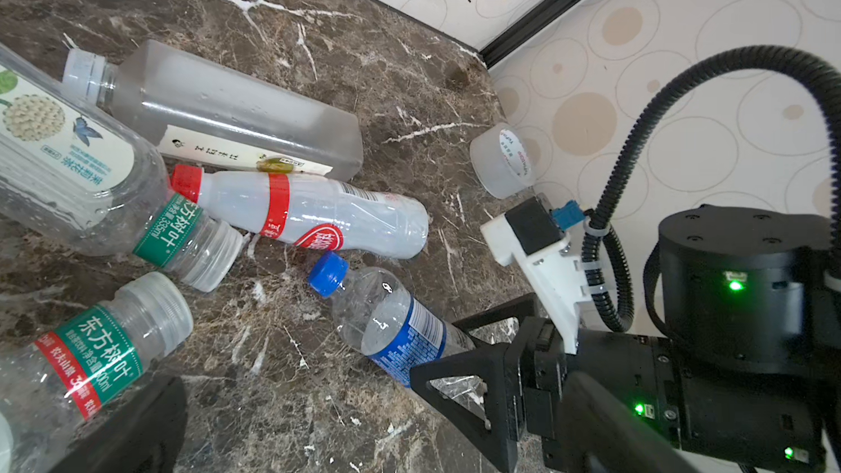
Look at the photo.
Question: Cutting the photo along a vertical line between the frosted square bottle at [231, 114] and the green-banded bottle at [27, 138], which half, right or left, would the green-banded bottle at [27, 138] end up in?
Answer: Left

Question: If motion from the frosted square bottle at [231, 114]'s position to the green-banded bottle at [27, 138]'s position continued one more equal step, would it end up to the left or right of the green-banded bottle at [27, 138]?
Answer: Left

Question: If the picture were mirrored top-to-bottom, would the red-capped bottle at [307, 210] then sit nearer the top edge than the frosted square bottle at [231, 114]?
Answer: Yes

